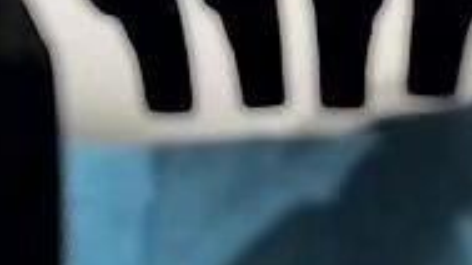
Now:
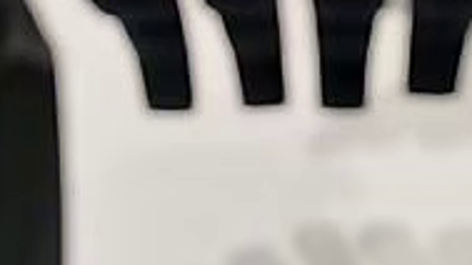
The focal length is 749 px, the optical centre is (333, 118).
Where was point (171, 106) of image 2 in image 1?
on the gripper
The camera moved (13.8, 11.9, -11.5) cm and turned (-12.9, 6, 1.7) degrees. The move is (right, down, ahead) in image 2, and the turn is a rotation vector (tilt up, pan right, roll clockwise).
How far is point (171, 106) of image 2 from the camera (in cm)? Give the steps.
Match in image 1: it moves with the camera, so can't triangulate
Depth ≈ 13.7 cm
